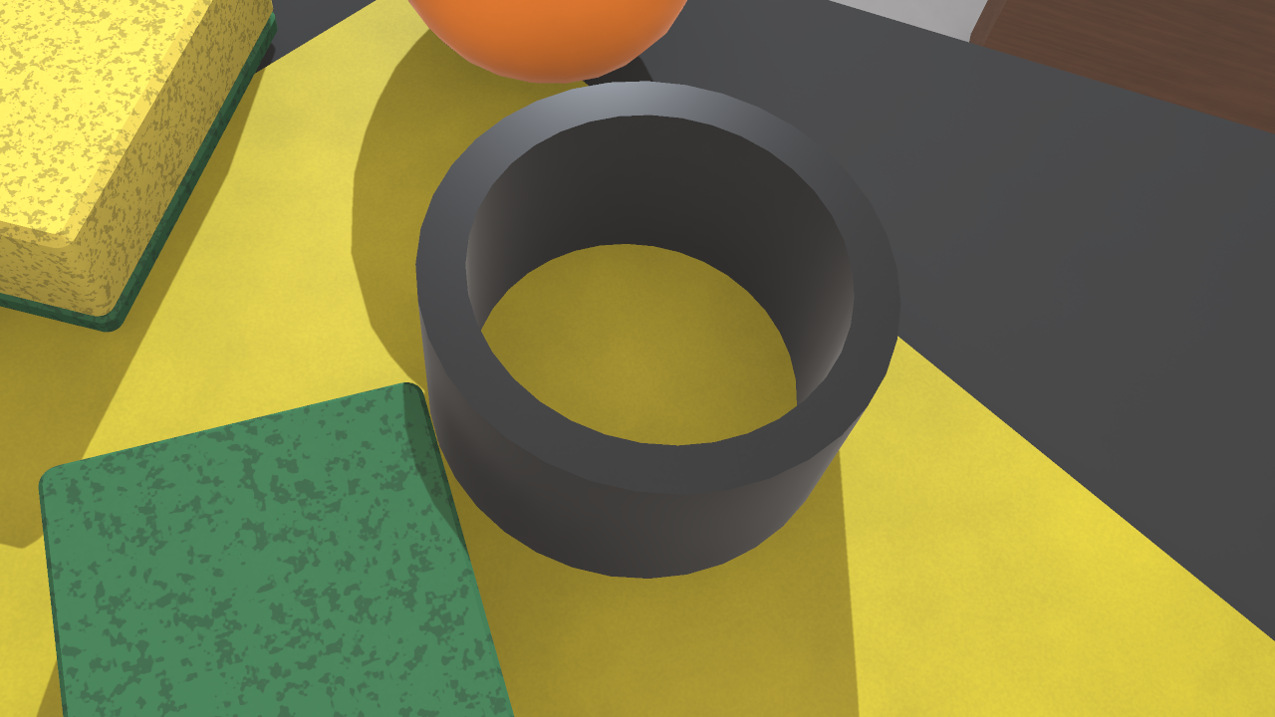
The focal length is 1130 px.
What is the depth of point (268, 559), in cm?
19.7
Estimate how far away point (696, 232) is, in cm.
27.1
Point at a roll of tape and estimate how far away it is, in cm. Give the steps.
Location: (696, 206)
Edge pixels: (635, 81), (689, 572)
Span in the image = √((689 − 635)² + (572 − 81)²) = 494 px
Actual span ≈ 10.4 cm
Distance from the camera = focal length × actual span ÷ span in the image = 1130 × 10.4 ÷ 494 = 23.8 cm
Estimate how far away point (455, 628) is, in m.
0.195
